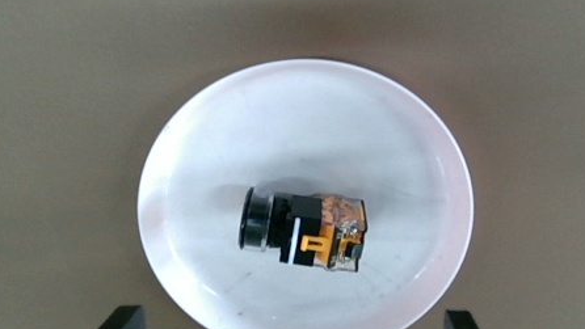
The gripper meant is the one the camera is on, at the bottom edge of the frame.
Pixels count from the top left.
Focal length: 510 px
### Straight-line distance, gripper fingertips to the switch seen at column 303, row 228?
I'd put it at 10.1 cm.

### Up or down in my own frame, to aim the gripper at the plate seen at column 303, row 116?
Shift up.

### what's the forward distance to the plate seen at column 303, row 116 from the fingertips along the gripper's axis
12.0 cm forward.

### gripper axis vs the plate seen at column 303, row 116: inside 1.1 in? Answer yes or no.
No.

